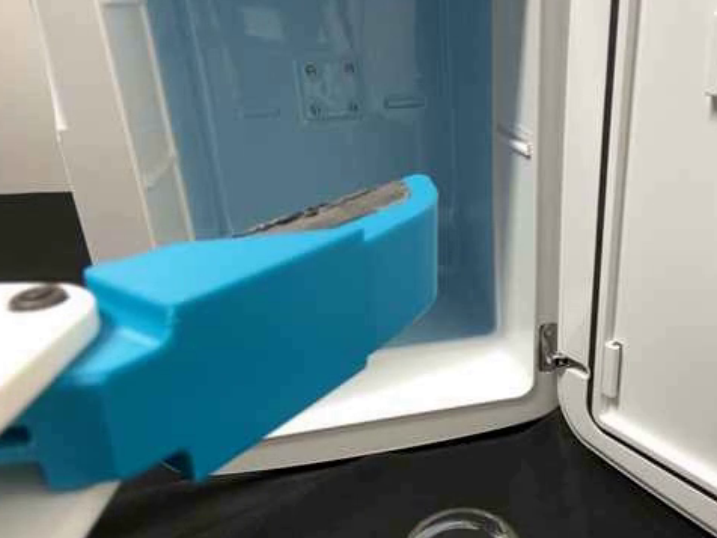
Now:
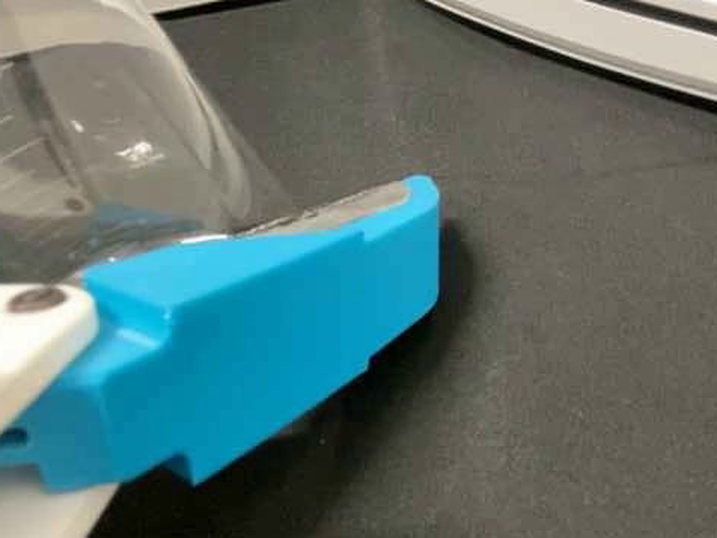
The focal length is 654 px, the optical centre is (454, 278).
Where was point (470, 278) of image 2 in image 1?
out of view
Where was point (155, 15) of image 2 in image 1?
[404, 450]
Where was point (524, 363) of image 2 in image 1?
out of view
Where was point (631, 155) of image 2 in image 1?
out of view
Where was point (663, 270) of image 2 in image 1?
out of view
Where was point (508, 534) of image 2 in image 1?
out of view
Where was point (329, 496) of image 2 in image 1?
out of view
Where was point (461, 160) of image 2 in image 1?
out of view
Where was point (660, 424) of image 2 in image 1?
out of view
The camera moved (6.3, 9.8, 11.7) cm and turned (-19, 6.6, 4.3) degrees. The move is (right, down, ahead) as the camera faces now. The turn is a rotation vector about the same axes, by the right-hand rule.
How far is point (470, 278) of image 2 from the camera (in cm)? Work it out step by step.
Match in image 1: out of view, so can't triangulate
Depth by eye ≈ 17.8 cm
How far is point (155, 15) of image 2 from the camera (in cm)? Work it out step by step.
Match in image 1: (404, 450)
Lens distortion: small
Without the rotation = (404, 450) rotated by (19, -6.6, -4.3) degrees = (334, 236)
Parallax in y = 236 - 15 = 221 px
Pixels from centre = 236 - 278 = -42 px
Depth = (focal length × move down - pixels from centre × move ahead) / parallax = (654 × 9.8 - (-42) × 11.7) / 221 = (6409.2 - (-491.4)) / 221 = 6900.6 / 221 = 31.2 cm
